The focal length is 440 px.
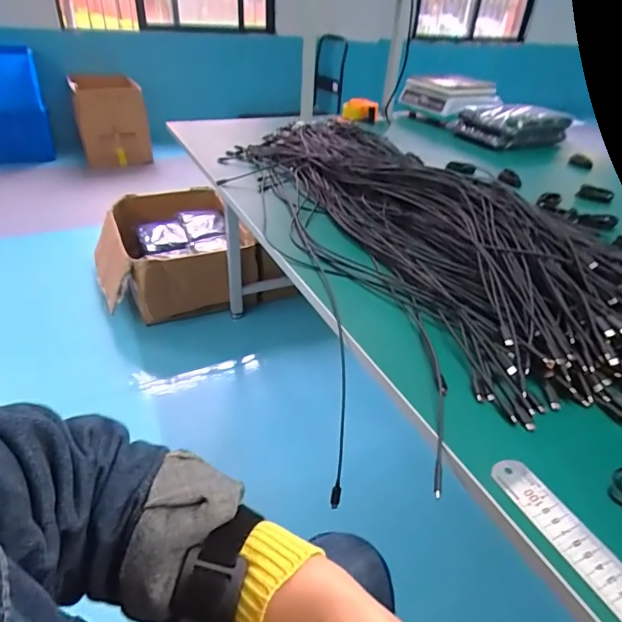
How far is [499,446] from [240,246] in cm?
156.3

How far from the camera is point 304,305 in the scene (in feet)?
6.593

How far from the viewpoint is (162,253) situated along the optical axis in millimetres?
2171

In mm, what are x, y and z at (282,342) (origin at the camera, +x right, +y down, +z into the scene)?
(-132, 143, 2041)

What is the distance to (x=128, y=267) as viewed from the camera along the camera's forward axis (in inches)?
69.01

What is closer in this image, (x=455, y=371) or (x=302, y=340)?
(x=455, y=371)

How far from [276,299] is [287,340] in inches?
7.75

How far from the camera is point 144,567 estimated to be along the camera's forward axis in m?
0.238

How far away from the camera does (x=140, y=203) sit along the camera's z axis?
2606 millimetres

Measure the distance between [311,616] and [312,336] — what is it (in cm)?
180.4

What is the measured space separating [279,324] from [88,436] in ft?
5.766

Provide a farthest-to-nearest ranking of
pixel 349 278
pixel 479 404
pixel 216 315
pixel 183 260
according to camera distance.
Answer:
pixel 216 315 > pixel 183 260 > pixel 349 278 > pixel 479 404

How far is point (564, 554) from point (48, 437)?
37.5cm

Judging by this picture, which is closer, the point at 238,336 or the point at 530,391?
the point at 530,391

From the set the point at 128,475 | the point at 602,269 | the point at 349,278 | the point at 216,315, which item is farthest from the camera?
the point at 216,315

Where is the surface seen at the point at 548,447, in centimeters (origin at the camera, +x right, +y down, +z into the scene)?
(23.0, 13.3, 43.0)

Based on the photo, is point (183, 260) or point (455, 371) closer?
point (455, 371)

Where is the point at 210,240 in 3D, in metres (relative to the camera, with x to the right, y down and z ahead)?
(-0.498, -0.351, 2.193)

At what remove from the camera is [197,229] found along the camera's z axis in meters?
2.287

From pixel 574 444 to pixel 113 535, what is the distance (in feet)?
1.356

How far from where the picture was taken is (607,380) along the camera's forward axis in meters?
0.501

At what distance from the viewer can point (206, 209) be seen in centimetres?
254.0

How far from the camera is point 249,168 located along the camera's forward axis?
1172 mm
